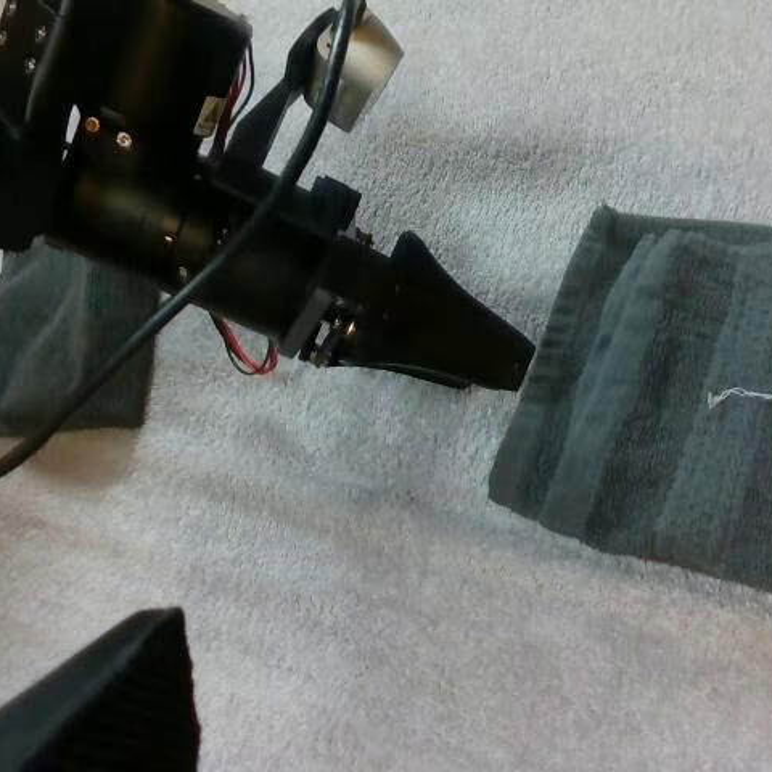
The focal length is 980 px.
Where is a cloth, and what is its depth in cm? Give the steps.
Pixel: (761, 494)
Opposite edges: (676, 563), (769, 229)
Span in the image = sqrt((769 - 676)**2 + (563 - 229)**2) = 347 px
Real span ~ 13.4 cm
Distance = focal length * real span / span in the image = 980 * 13.4 / 347 = 37.8 cm
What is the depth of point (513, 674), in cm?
37.8
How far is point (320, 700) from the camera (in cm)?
41.5
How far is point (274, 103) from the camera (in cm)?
35.0
